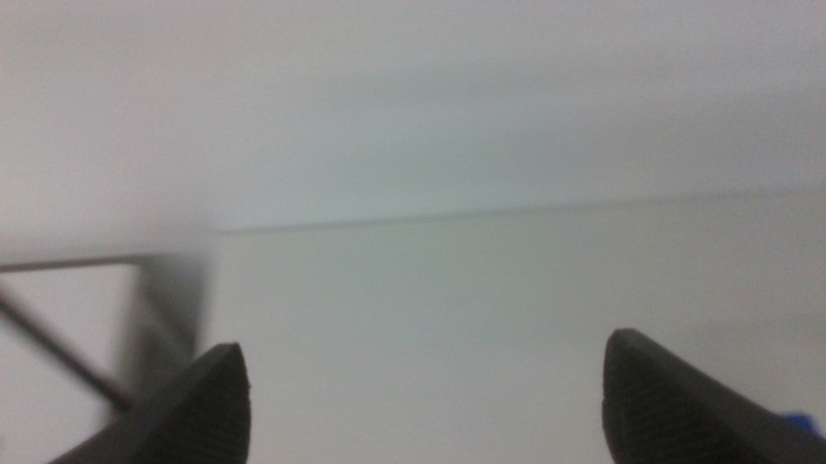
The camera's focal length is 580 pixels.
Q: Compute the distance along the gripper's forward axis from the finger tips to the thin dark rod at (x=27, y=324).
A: 11.6 in.
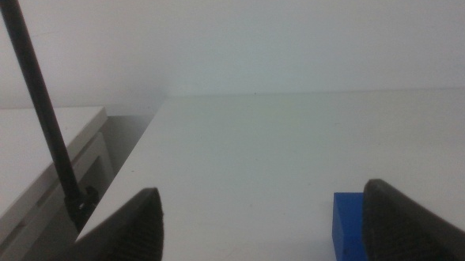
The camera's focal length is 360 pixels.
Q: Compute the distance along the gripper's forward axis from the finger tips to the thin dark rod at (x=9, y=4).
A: 11.4 in.
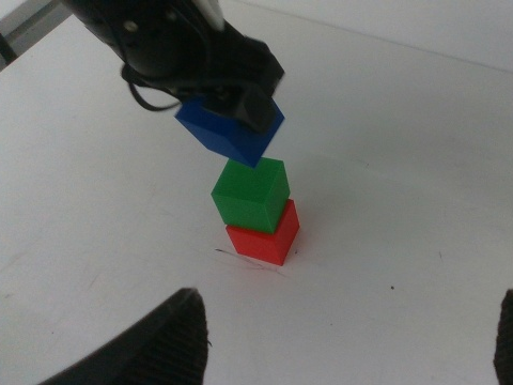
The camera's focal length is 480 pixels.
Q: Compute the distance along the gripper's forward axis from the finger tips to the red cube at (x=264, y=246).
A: 12.2 in.
